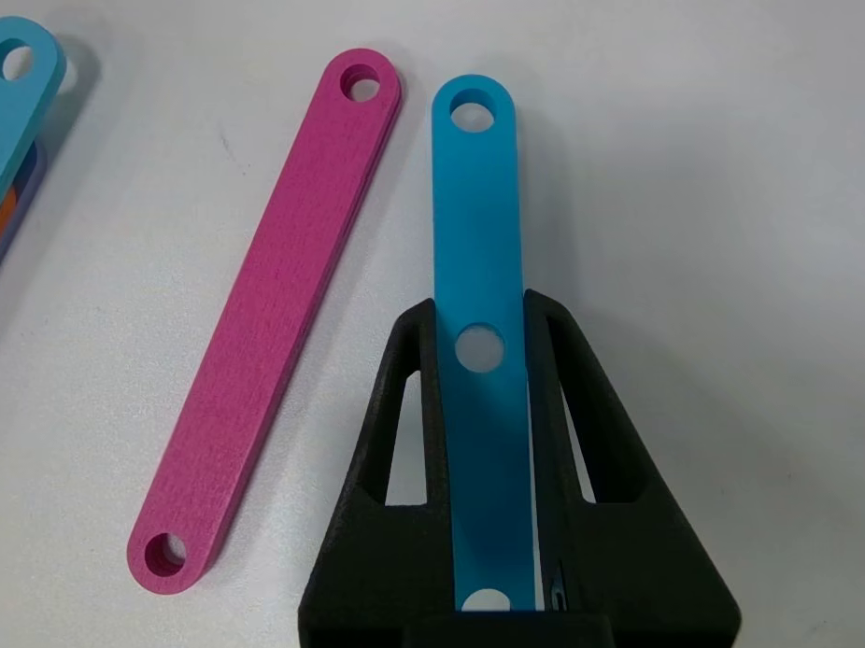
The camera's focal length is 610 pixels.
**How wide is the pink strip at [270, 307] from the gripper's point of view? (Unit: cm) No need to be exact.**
It measures about 2 centimetres.

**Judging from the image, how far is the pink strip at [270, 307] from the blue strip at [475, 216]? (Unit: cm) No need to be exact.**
5 centimetres or so.

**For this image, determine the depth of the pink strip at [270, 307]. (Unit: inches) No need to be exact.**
About 5 inches.

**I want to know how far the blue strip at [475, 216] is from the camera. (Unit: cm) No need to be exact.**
Somewhere near 13 centimetres.

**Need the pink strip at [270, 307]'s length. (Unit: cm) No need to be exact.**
13 centimetres.

